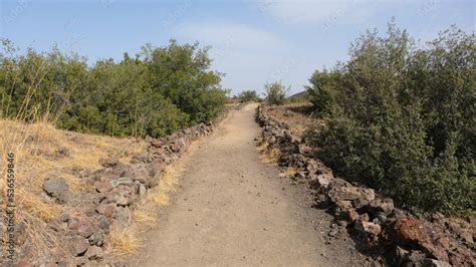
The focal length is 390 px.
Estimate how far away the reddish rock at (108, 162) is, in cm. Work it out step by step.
Edge pixels: (99, 163), (118, 162)
Actual size ≈ 38.2 cm
Size in the image = √((118 − 99)² + (163 − 162)²) = 19 px
Depth = focal length × actual size / size in the image = 390 × 38.2 / 19 = 784.1 cm
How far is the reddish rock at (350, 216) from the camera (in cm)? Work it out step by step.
Edge pixels: (342, 214), (359, 214)
Actual size ≈ 24.6 cm
Size in the image = 359 − 342 = 17 px
Depth = focal length × actual size / size in the image = 390 × 24.6 / 17 = 564.4 cm
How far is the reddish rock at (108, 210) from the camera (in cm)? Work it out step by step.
Edge pixels: (96, 210), (116, 210)
Actual size ≈ 28.0 cm
Size in the image = 116 − 96 = 20 px
Depth = focal length × actual size / size in the image = 390 × 28.0 / 20 = 546.0 cm
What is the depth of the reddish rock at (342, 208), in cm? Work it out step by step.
Edge pixels: (335, 207), (353, 207)
Actual size ≈ 29.2 cm
Size in the image = 353 − 335 = 18 px
Depth = focal length × actual size / size in the image = 390 × 29.2 / 18 = 632.7 cm
